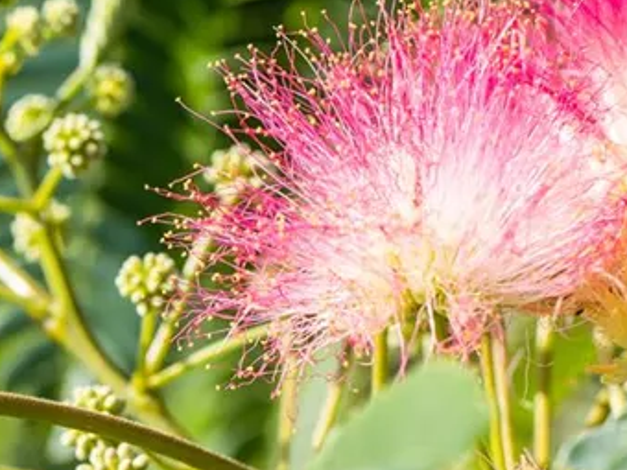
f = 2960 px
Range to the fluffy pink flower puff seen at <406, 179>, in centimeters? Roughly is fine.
32 cm
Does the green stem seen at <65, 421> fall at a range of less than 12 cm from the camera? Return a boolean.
false
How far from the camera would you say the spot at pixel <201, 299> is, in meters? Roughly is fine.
0.34 m
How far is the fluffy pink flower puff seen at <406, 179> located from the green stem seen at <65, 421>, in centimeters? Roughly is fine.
5 cm
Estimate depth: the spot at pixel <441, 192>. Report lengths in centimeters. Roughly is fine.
32 cm
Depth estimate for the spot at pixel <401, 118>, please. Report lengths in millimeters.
321 mm
